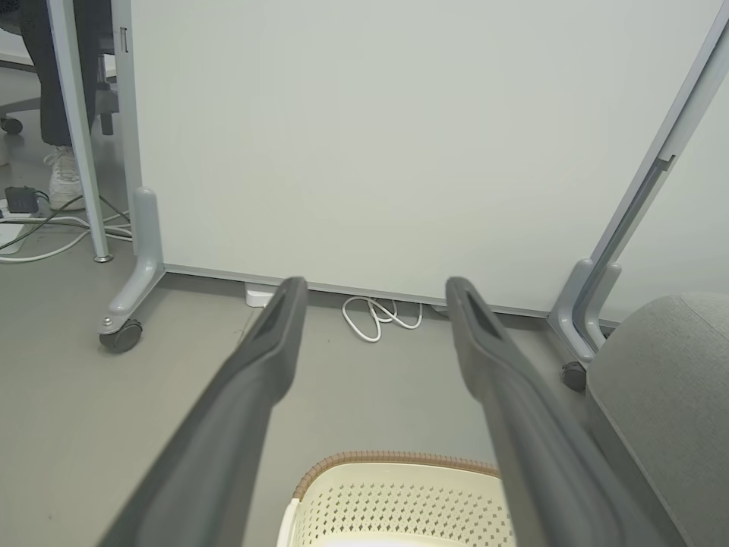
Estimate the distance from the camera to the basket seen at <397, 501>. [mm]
477 millimeters
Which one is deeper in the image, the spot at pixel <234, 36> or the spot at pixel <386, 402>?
The spot at pixel <386, 402>
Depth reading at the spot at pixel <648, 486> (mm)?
500 millimeters
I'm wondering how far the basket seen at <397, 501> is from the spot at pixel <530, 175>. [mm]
620 millimeters
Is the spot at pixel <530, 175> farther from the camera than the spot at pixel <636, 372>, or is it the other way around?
The spot at pixel <530, 175>
